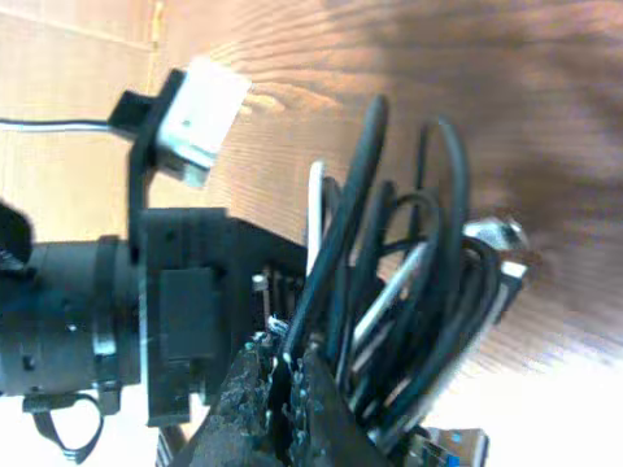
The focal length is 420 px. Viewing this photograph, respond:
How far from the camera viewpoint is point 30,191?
674 millimetres

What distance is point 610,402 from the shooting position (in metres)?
0.152

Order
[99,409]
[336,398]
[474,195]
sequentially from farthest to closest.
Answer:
[474,195] > [99,409] > [336,398]

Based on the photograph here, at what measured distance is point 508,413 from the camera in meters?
0.179

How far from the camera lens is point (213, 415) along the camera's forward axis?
65 millimetres

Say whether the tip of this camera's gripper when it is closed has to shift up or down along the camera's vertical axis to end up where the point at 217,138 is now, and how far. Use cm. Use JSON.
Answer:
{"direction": "up", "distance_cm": 7.1}

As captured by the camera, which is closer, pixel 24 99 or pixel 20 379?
pixel 20 379

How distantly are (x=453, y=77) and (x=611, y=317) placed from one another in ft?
0.406

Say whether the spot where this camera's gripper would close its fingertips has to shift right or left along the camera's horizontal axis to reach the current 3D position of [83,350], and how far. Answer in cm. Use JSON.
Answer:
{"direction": "left", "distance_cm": 6.3}

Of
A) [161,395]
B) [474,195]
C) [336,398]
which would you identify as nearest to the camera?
[336,398]

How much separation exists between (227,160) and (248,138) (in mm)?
50

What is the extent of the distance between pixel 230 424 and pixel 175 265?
72 mm

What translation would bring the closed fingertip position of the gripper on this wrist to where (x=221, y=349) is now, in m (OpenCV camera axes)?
(-0.018, 0.001, 0.033)

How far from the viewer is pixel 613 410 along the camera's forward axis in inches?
5.94

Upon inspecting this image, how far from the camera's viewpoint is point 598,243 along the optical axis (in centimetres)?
15.7

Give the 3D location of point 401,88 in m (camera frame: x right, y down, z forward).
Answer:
(0.049, -0.080, 0.238)

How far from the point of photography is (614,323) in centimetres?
15.2

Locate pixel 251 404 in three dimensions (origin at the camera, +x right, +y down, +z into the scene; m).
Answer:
(-0.010, 0.029, 0.071)

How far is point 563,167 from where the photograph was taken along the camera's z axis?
0.168 metres

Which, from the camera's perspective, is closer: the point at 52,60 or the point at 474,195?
the point at 474,195

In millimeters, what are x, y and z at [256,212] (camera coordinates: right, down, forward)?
(-50, -19, 374)

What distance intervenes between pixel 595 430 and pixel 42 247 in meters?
0.202

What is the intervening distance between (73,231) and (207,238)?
2.354ft

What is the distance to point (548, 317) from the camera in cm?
16.9

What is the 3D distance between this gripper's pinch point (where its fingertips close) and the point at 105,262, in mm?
78

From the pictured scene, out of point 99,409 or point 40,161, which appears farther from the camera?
point 40,161

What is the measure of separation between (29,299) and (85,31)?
73.1cm
